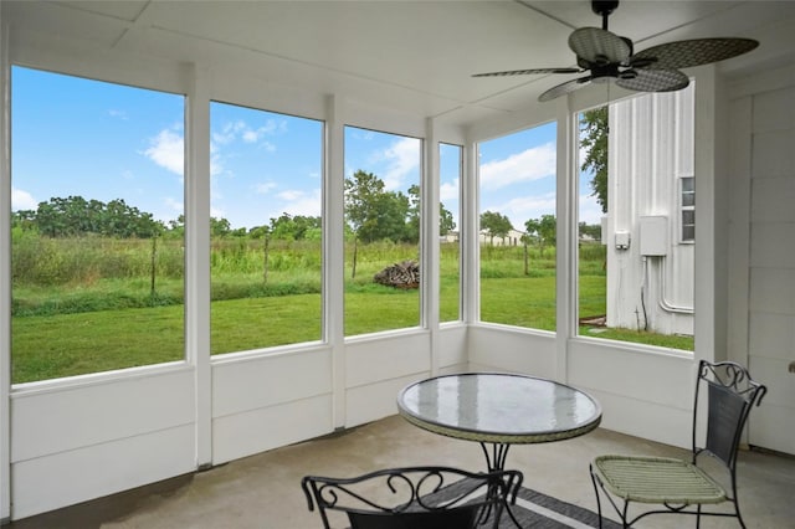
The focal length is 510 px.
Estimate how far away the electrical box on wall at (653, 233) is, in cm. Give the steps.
Edges: (653, 215), (653, 256)
Actual size ~ 31.5 cm
Size in the image = 256 - 215 = 41 px
Depth = focal length * actual size / size in the image = 510 * 31.5 / 41 = 391.8 cm
